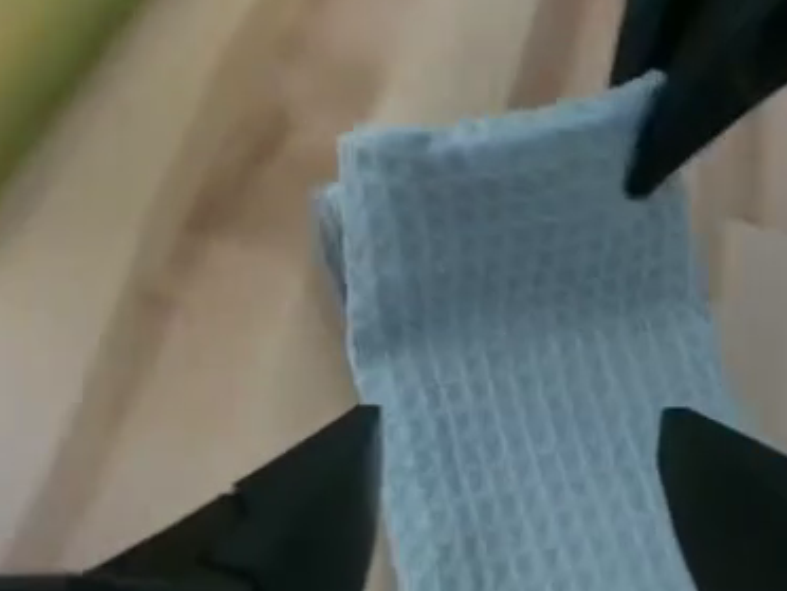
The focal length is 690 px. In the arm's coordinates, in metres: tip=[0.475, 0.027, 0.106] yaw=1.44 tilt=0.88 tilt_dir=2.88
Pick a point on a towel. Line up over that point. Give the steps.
Towel: pixel (519, 278)
Where the gripper would land: (455, 546)
Offset right in the picture ≈ 0.015 m
Offset up in the picture ≈ 0.065 m
Picture right, in the arm's axes = (cos(yaw), sin(yaw)) = (cos(1.44), sin(1.44)) = (0.130, 0.991)
Picture up, in the arm's axes = (-sin(yaw), cos(yaw)) = (-0.991, 0.130)
Move = offset right × picture right + offset up × picture up = 0.015 × (0.130, 0.991) + 0.065 × (-0.991, 0.130) = (-0.062, 0.023) m
Goal = tip + move = (0.475, 0.027) + (-0.062, 0.023) = (0.413, 0.050) m
Length of the move = √((-0.062)² + 0.023²) = 0.066 m
Lined up to begin with (within 0.02 m)? 0.066 ≥ 0.02, so no
